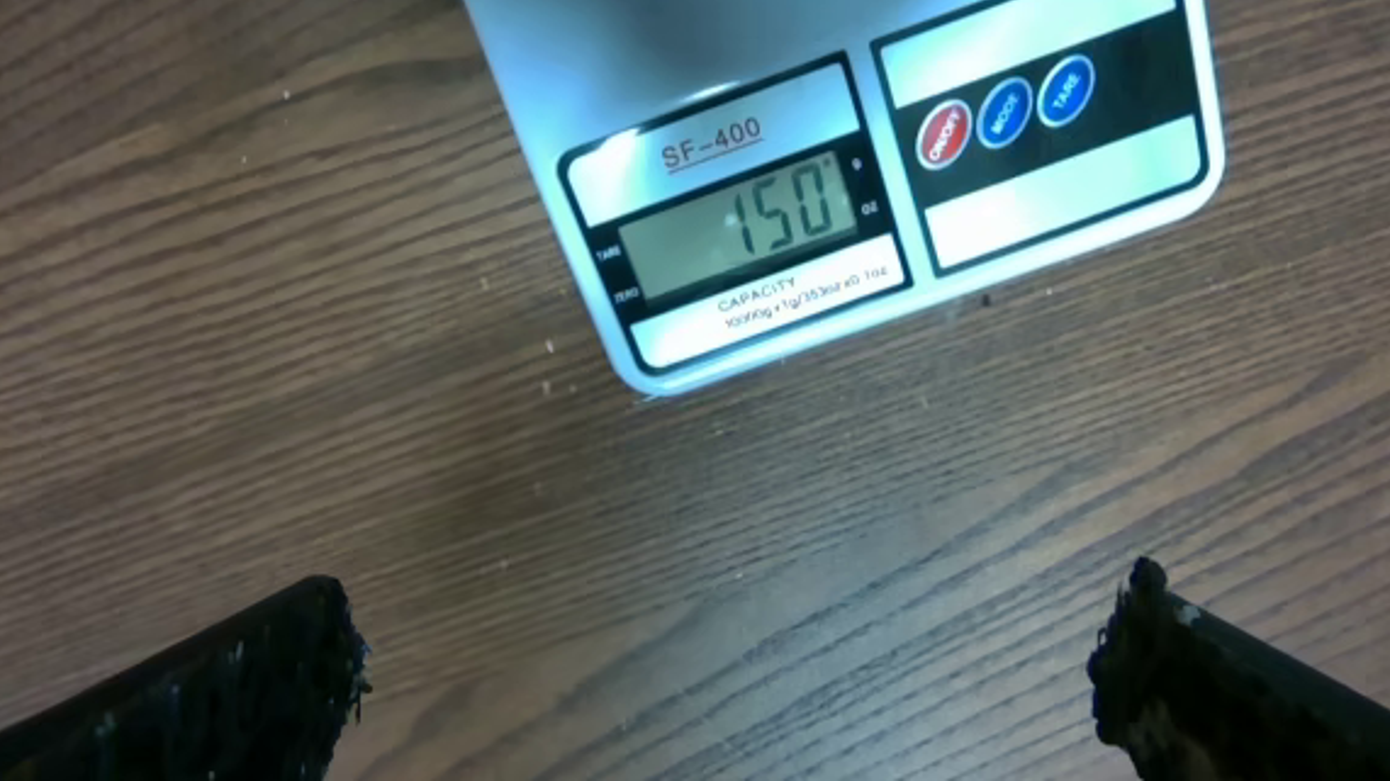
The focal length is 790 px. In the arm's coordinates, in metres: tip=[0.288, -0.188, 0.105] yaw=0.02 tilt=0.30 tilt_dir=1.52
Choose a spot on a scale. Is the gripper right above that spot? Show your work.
Scale: pixel (1033, 137)
Spot straight below the gripper: (733, 405)
Offset right in the image ≈ 0.067 m
Offset up in the image ≈ 0.068 m
Image right, in the arm's axes = (cos(yaw), sin(yaw)) = (cos(0.02), sin(0.02)) = (1.000, 0.020)
Image up, in the arm's axes = (-sin(yaw), cos(yaw)) = (-0.020, 1.000)
Move = offset right · image right + offset up · image up = 0.067 · (1.000, 0.020) + 0.068 · (-0.020, 1.000) = (0.066, 0.069) m
Goal = tip + move = (0.288, -0.188) + (0.066, 0.069) = (0.354, -0.119) m
Distance to move = √(0.066² + 0.069²) = 0.095 m
Lined up (within 0.02 m)? 0.095 ≥ 0.02, so no
